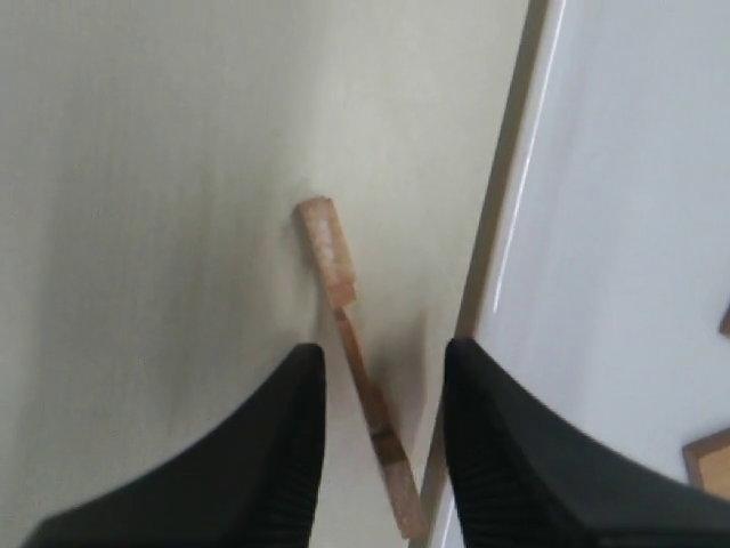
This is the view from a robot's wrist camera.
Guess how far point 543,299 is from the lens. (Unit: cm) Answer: 14.7 cm
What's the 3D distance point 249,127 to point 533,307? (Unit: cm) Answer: 8.4 cm
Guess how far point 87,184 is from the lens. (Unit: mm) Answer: 125 mm
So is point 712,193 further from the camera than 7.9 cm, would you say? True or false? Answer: True
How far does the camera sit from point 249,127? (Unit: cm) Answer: 13.0 cm
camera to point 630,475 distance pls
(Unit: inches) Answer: 2.6 in
